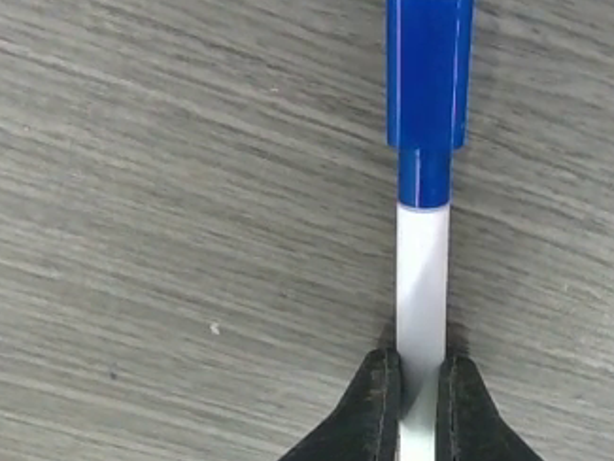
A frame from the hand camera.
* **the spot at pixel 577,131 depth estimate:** 12 centimetres.
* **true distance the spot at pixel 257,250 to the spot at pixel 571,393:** 7 centimetres.
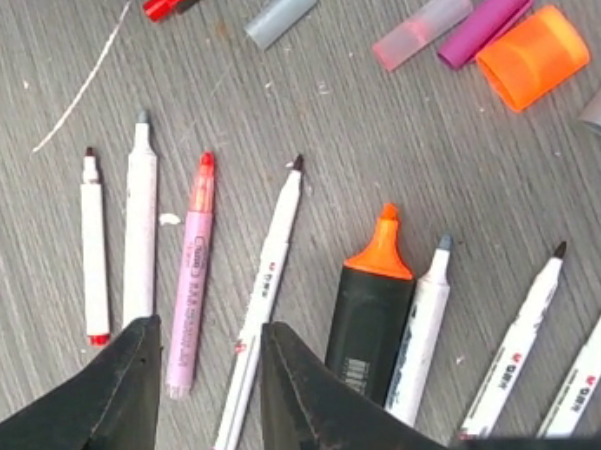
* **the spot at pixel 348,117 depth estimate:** 28 centimetres.
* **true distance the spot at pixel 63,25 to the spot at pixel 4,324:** 14 centimetres.
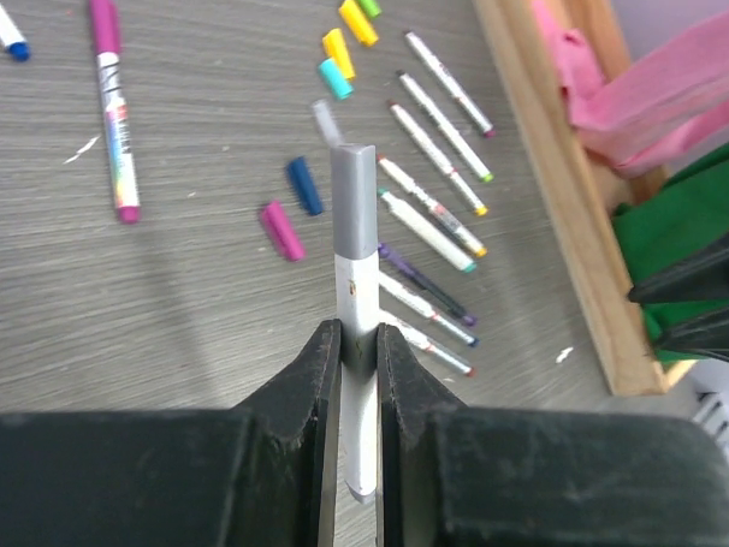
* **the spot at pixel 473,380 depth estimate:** 39 centimetres.
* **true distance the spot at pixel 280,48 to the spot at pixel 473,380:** 30 centimetres.
